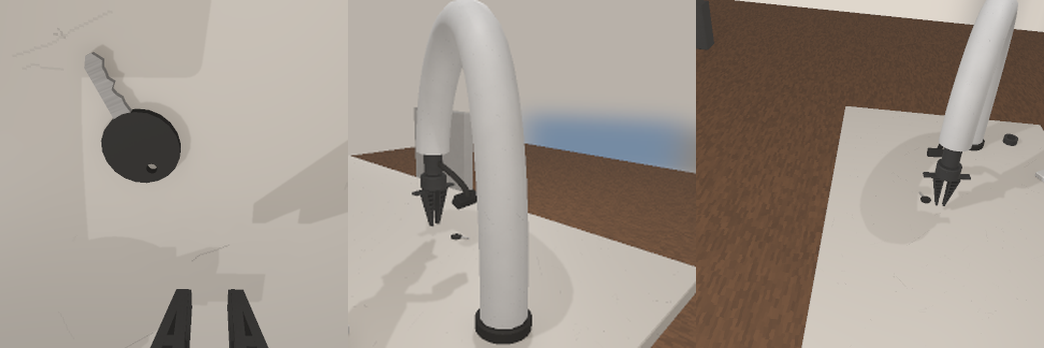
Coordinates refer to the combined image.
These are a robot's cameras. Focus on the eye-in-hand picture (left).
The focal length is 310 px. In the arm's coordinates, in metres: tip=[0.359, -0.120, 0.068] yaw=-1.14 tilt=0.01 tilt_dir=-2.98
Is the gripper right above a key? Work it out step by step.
Key: at (134, 133)
Spot straight below the gripper: (210, 245)
Error right in the image: about -0.026 m
Error up in the image: about 0.055 m
Image right, in the arm's axes = (cos(yaw), sin(yaw)) = (cos(-1.14), sin(-1.14)) = (0.418, -0.909)
Image up, in the arm's axes = (-sin(yaw), cos(yaw)) = (0.909, 0.418)
Move = error right * image right + error up * image up = -0.026 * (0.418, -0.909) + 0.055 * (0.909, 0.418) = (0.039, 0.047) m
Target = tip + move = (0.359, -0.120) + (0.039, 0.047) = (0.398, -0.073) m
Length of the move = sqrt(0.039^2 + 0.047^2) = 0.061 m
Lined up (within 0.02 m)? 0.061 >= 0.02, so no
